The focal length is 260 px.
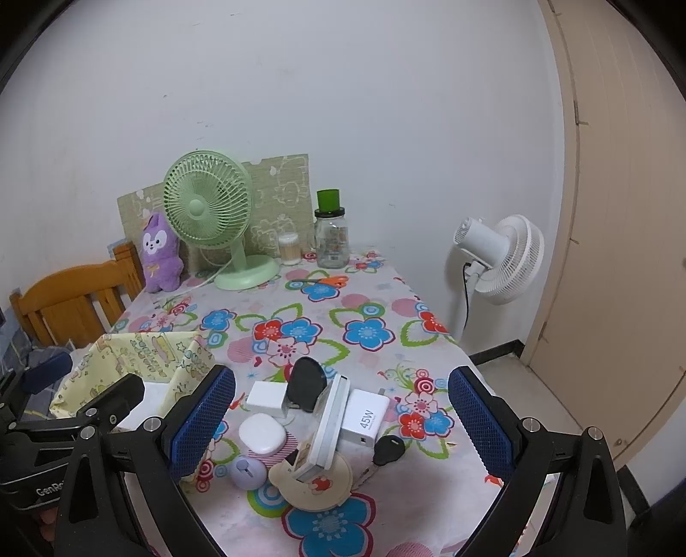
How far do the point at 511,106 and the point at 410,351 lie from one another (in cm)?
95.0

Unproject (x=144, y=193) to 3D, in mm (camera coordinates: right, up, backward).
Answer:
(-576, 292, -574)

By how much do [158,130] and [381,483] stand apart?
89.4 cm

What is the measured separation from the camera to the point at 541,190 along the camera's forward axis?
2.621 ft

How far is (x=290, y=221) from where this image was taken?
722mm

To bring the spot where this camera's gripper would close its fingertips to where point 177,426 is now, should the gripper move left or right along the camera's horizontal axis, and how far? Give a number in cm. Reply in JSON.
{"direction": "left", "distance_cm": 5.4}

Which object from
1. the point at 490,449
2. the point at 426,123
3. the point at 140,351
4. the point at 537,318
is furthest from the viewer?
the point at 537,318

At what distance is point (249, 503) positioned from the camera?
0.188 m

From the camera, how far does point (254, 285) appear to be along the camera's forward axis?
0.601 metres

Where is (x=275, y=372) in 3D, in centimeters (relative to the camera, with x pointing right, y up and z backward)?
(-9.3, -11.2, -35.7)

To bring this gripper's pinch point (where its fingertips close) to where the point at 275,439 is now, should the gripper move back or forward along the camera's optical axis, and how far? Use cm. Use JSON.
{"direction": "forward", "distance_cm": 11.6}

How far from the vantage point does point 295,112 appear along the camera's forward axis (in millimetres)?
574

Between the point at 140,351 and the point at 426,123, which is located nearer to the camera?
the point at 140,351

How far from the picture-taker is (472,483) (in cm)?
18.8

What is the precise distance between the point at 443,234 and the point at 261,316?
2.125 feet

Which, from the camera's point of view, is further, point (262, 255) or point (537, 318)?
point (537, 318)

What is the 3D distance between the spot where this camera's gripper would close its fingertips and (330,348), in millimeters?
271

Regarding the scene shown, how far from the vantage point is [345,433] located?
0.251m

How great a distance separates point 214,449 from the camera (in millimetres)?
243

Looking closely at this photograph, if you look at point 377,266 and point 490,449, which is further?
point 377,266

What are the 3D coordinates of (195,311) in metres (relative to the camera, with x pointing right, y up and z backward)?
(-0.320, -0.040, -0.519)

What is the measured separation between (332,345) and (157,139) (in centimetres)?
72.6

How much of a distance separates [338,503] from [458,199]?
0.867 m

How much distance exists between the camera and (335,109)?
0.588 meters

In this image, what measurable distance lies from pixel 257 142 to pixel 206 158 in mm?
233

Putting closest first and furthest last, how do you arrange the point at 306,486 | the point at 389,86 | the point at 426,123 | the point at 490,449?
the point at 490,449, the point at 306,486, the point at 389,86, the point at 426,123

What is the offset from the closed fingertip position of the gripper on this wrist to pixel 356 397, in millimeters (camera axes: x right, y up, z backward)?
(16, -80, -151)
